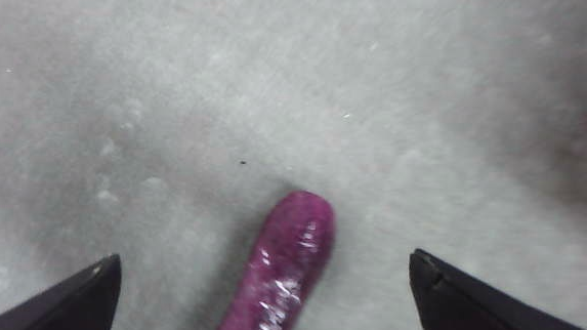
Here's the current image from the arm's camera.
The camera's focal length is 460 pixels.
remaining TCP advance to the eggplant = 81 millimeters
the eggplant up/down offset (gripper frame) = down by 79 millimeters
